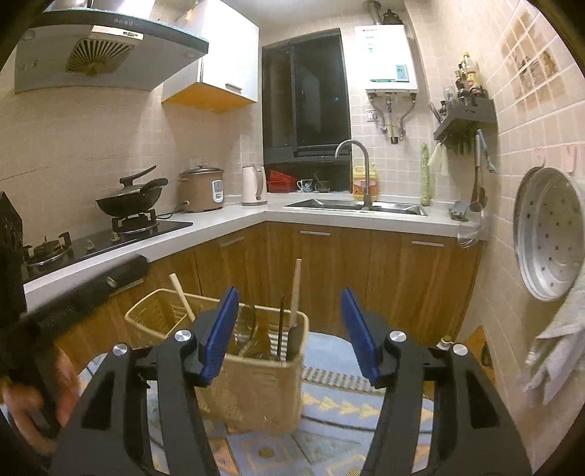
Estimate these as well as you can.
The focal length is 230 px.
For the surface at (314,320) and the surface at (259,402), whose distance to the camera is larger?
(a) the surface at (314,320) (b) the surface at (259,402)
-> a
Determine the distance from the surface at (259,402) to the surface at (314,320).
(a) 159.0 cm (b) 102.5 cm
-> b
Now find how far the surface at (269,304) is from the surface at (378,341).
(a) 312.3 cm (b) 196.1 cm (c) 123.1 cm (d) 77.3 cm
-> c
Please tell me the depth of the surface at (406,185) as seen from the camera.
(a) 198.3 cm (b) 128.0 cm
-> b
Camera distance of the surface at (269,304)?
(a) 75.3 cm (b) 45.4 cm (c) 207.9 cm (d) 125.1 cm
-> d
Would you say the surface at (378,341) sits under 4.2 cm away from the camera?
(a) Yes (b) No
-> b
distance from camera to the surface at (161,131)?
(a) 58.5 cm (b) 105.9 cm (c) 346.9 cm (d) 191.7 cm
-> b
